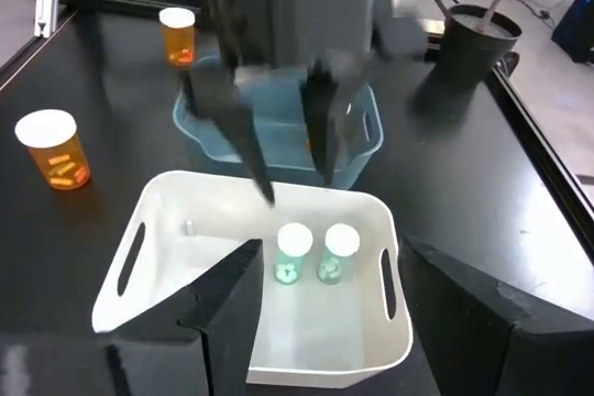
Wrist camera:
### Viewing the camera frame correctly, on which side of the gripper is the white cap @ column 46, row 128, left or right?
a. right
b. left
b. left

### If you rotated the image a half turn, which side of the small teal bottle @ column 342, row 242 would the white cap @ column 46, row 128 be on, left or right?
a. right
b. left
a. right

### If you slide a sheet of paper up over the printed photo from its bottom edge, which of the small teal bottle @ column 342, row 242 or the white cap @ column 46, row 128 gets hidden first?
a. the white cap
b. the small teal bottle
b. the small teal bottle

